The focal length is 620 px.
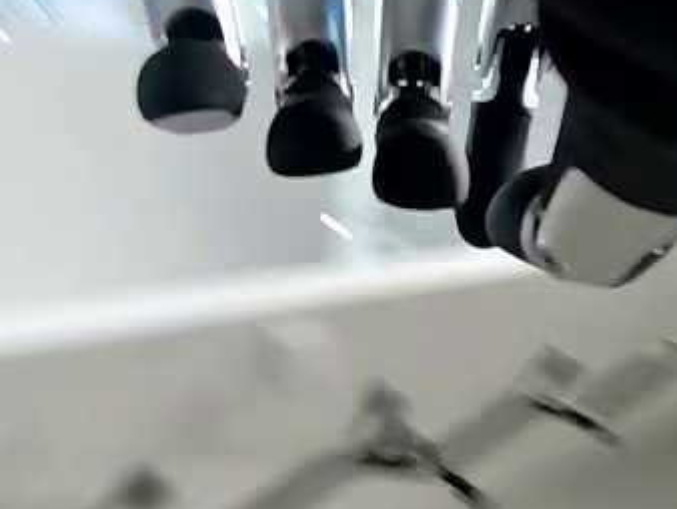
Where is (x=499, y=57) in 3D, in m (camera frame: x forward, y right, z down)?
(0.146, 0.039, -0.048)

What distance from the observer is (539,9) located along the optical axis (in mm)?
69

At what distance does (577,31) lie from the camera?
6.3 cm

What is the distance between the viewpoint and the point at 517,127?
5.40 inches

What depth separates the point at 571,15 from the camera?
0.206 feet

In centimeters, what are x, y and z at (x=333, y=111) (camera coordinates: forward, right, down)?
(15.2, -0.1, -3.5)

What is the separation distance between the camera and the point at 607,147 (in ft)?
0.220

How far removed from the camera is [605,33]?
0.059 m

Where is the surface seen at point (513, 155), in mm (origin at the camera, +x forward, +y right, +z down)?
(137, 39, -22)

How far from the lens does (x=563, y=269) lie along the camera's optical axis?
10.4 cm

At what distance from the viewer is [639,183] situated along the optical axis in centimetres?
6.9

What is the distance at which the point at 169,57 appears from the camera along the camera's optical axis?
5.26 inches

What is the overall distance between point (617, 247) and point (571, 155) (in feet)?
0.069
